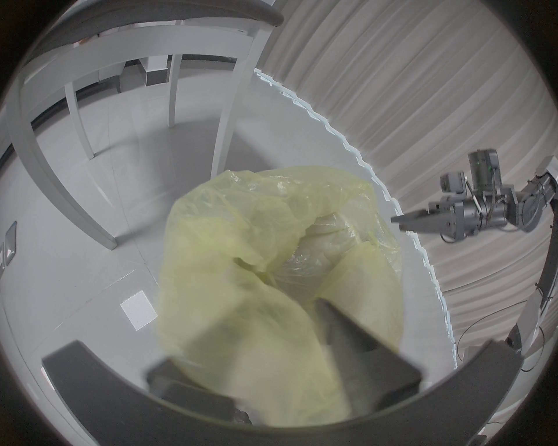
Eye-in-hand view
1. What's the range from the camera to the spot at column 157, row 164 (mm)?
around 382 mm
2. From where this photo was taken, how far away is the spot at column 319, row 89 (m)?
around 1.053 m
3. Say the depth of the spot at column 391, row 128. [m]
around 0.869 m
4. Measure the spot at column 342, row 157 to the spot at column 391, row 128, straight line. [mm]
around 492 mm
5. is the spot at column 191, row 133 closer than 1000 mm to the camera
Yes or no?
yes
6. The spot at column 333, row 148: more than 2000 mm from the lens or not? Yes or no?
no
